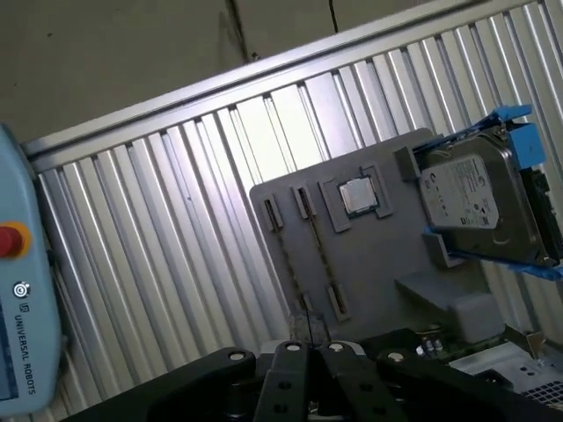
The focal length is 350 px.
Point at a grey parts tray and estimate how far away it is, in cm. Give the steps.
Location: (340, 241)
Edges: (278, 276), (427, 224)
Size in the image = √((427 − 278)² + (276 − 224)²) = 158 px
Physical size ≈ 16.8 cm
Distance from the camera = focal length × physical size / size in the image = 350 × 16.8 / 158 = 37.2 cm
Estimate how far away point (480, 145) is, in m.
0.24
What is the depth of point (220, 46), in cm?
106.6
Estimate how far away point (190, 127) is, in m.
0.38
